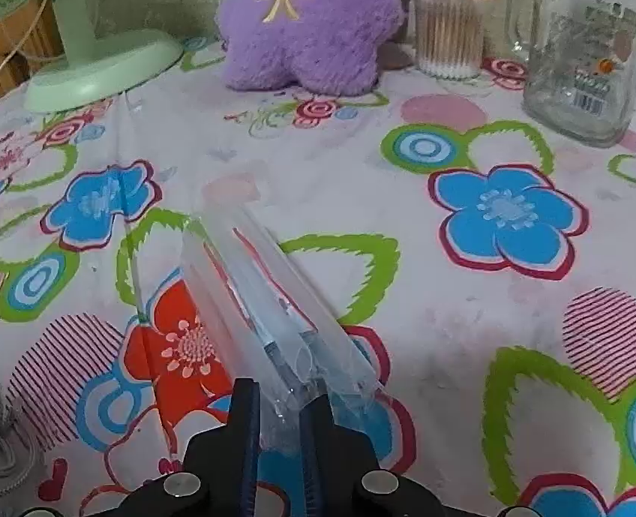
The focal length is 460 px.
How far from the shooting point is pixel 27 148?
0.310 m

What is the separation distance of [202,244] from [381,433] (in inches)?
4.11

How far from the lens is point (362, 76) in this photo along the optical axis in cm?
30.5

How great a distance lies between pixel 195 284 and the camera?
183 mm

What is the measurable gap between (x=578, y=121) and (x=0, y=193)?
0.390 meters

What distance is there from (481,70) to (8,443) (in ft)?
1.305

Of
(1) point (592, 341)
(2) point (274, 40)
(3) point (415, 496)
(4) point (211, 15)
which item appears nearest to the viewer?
(3) point (415, 496)

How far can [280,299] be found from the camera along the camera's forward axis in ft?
0.524

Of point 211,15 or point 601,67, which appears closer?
point 601,67

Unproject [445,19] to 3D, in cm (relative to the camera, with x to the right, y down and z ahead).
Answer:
(9.7, -17.5, 30.0)

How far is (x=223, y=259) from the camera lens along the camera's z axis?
6.81 inches

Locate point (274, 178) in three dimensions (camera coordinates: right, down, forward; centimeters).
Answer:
(-2.3, -4.2, 24.2)

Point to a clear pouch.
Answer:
(273,304)

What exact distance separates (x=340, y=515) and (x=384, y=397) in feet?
0.258

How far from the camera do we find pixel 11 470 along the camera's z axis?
0.418 feet

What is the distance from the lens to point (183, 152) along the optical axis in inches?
10.69

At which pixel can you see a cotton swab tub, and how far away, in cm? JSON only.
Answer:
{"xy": [449, 26], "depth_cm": 30.3}

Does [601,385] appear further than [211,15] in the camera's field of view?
No

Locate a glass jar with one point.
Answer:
[592, 26]

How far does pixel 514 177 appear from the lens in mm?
234

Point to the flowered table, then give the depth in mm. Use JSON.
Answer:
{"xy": [505, 154], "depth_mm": 251}
